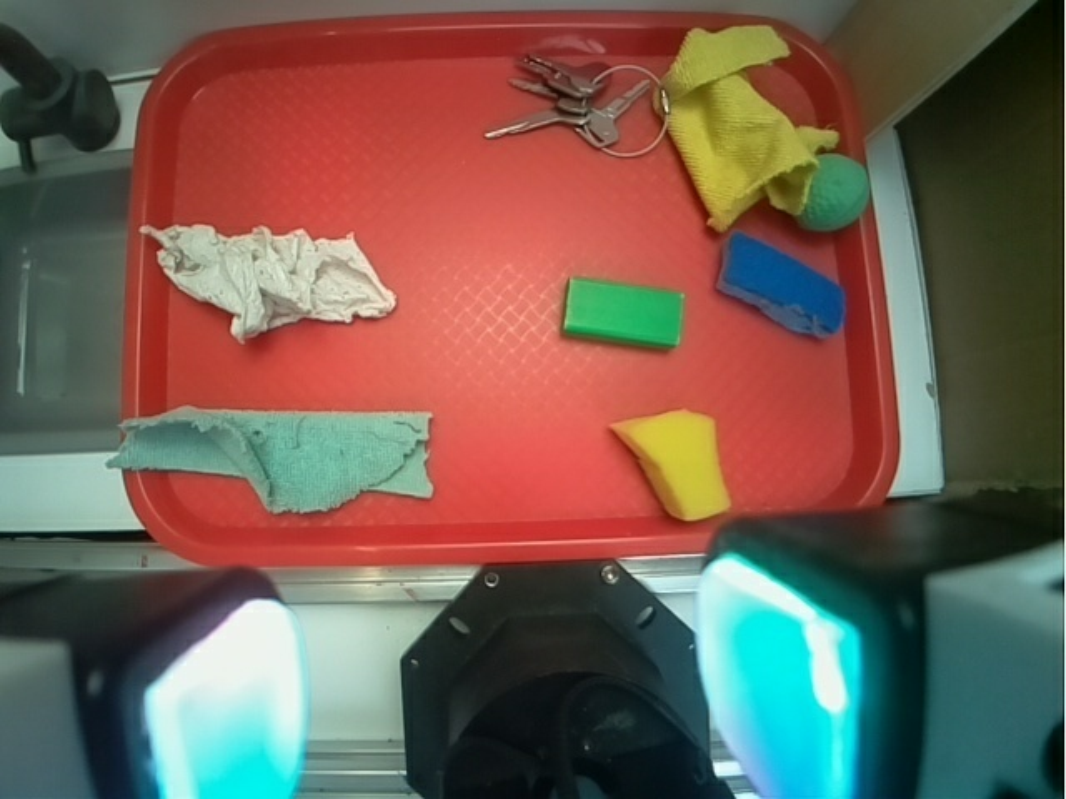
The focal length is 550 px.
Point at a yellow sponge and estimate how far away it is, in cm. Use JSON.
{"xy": [677, 466], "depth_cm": 26.5}
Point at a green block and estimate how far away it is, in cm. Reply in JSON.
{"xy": [625, 312], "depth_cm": 28.3}
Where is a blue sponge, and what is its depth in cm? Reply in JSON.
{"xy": [783, 287], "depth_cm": 27.8}
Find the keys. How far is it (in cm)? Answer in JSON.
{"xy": [575, 104], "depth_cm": 30.2}
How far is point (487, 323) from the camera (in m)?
0.297
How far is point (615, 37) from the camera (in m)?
0.300
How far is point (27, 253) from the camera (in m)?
0.302
